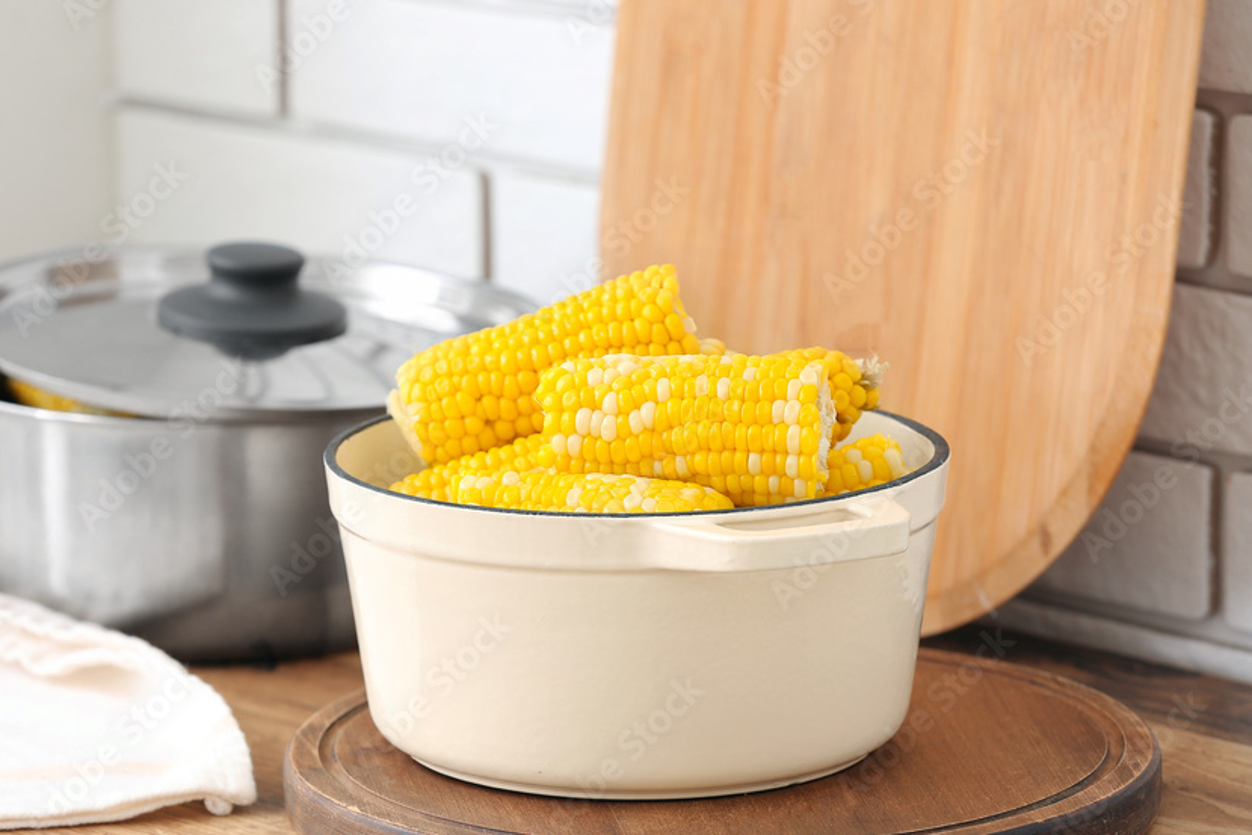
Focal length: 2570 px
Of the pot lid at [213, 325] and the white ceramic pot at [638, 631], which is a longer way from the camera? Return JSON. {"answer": "pot lid"}
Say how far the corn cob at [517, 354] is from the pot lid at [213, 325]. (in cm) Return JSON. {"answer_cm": 20.1}
